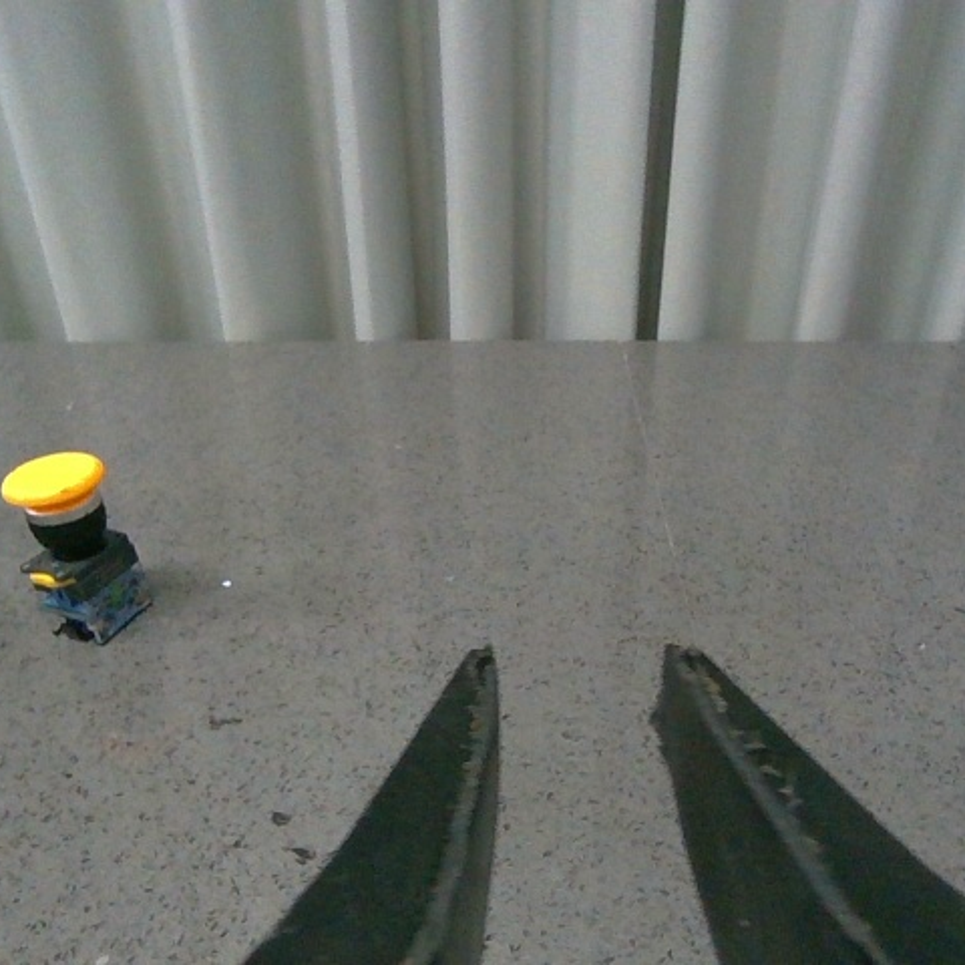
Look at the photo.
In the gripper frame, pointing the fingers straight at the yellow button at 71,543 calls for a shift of 18 cm left and 11 cm down.
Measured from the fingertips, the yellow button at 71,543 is 29 cm away.
